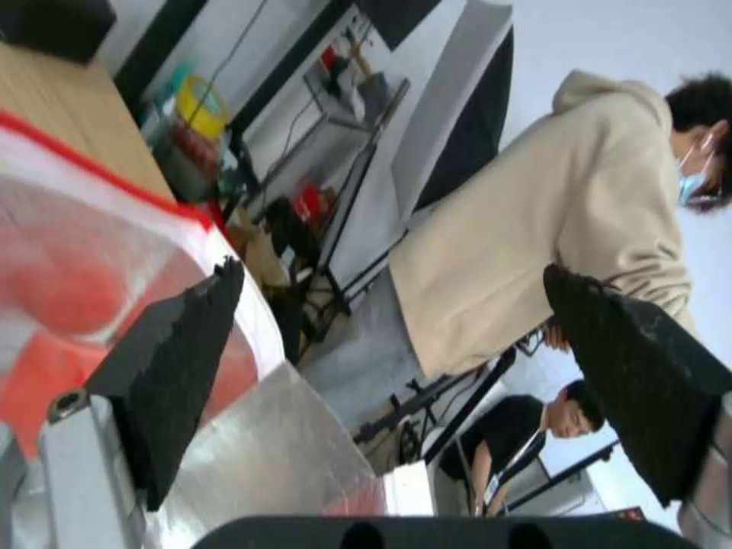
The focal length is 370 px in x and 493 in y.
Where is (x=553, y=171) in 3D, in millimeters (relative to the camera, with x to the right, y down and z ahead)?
(393, -163, 778)

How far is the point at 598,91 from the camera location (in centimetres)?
80.5

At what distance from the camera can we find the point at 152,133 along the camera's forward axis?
3.023 feet

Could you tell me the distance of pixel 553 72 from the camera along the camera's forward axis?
7.721 feet

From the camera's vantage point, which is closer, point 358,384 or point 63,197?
point 63,197

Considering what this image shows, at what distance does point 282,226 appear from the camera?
2.16m

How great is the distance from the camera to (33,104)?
50.0 centimetres

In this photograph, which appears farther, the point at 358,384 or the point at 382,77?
the point at 382,77

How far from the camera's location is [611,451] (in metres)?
2.53

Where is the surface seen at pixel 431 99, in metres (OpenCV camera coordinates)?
(0.279, -0.569, 1.599)

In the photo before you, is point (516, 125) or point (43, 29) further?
point (516, 125)

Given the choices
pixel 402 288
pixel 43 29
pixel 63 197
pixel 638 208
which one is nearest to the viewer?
pixel 63 197

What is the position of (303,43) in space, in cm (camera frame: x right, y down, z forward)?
(-22.0, -58.6, 124.4)

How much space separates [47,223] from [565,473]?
3.18 meters

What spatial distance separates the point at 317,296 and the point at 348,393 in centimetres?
119.0

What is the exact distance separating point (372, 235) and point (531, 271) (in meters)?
1.93

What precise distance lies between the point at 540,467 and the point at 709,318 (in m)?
1.29

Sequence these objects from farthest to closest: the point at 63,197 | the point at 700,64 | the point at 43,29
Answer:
the point at 700,64 > the point at 43,29 > the point at 63,197

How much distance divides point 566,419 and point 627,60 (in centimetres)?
171.7

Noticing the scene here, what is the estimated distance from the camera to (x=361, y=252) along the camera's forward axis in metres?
2.75

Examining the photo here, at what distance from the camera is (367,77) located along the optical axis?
7.808 feet

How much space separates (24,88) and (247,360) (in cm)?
47.4

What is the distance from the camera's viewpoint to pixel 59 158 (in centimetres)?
20.4
